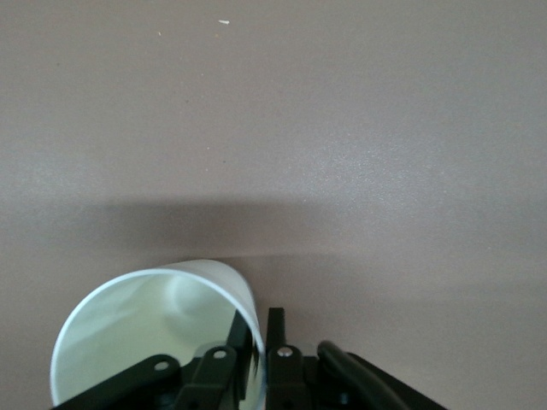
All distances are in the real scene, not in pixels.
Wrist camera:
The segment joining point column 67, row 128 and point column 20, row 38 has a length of 2.4 inches.
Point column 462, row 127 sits 7.6 inches from the camera.
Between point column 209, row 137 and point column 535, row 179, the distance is 7.6 inches.
